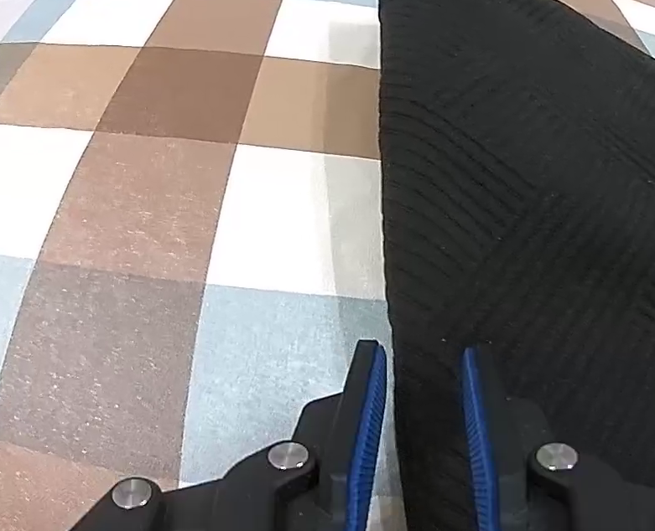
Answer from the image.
Could you estimate how far the black knit garment near x=592, y=243 is from the camera in m?
0.158 metres
How far is the desk near x=122, y=201 located from point x=151, y=331 in m?
0.057 metres
Can you see whether point x=454, y=121 or point x=420, y=525 is farther from the camera?
Point x=454, y=121
In this picture, how far from the camera is the desk near x=122, y=201 in m?
0.187 metres
